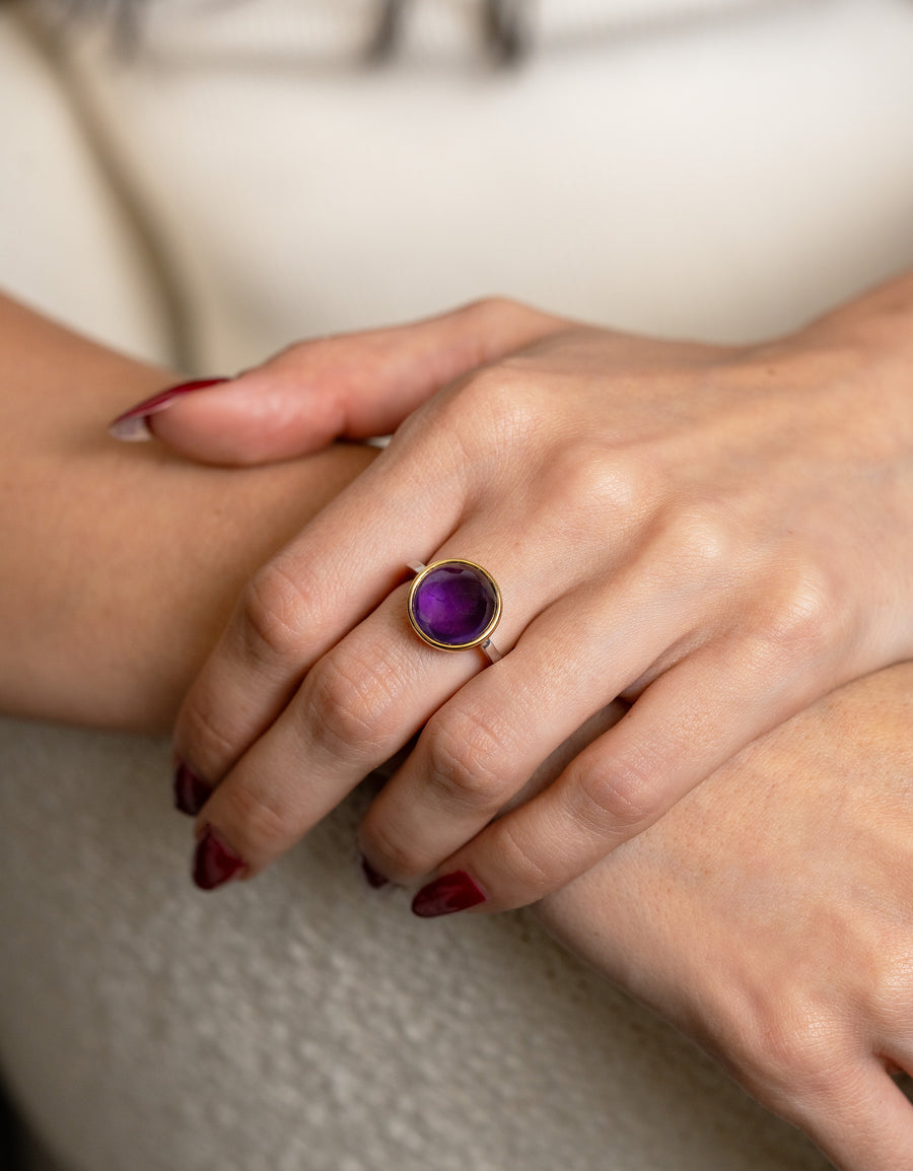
shallower of the ring at 454,606 and point 440,41: the ring at 454,606
Euclidean distance point 206,711 to the ring at 454,606: 1.9 inches
point 649,764 distance to camera: 9.6 inches
depth of point 206,711: 10.3 inches
spatial distance point 649,764 to point 516,685: 0.9 inches
measured depth of point 516,685: 9.6 inches
